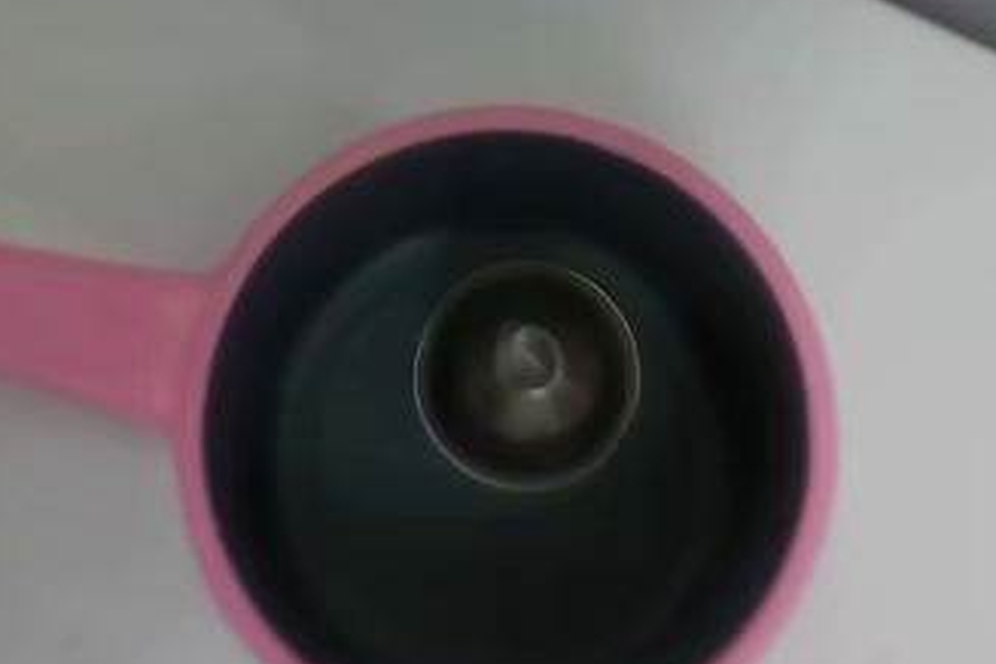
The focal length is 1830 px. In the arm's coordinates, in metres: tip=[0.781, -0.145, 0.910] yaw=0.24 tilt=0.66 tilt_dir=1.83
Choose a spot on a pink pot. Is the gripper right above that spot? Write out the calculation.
Pink pot: pixel (790, 558)
Going straight down, the gripper lands at: (467, 604)
Offset right in the image ≈ 0.040 m
Offset up in the image ≈ 0.005 m
Image right, in the arm's axes = (cos(yaw), sin(yaw)) = (cos(0.24), sin(0.24)) = (0.971, 0.238)
Image up, in the arm's axes = (-sin(yaw), cos(yaw)) = (-0.238, 0.971)
Move = offset right × image right + offset up × image up = 0.040 × (0.971, 0.238) + 0.005 × (-0.238, 0.971) = (0.038, 0.014) m
New position = tip + move = (0.781, -0.145) + (0.038, 0.014) = (0.819, -0.131) m
Distance to move = √(0.038² + 0.014²) = 0.040 m
Lined up (within 0.02 m)? 0.040 ≥ 0.02, so no
